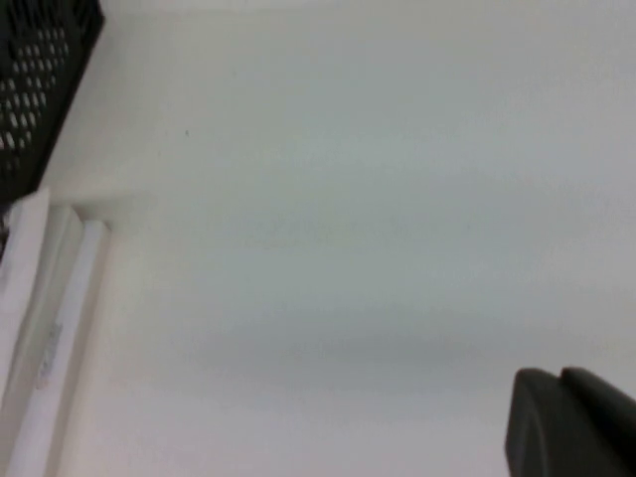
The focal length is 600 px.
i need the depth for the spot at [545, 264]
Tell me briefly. 38.0 cm or so.
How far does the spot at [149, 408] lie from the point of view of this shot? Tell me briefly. The spot at [149, 408] sits about 34.3 cm away.
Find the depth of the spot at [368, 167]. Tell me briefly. It's 43.3 cm away.
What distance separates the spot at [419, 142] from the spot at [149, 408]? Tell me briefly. I get 26.0 cm.
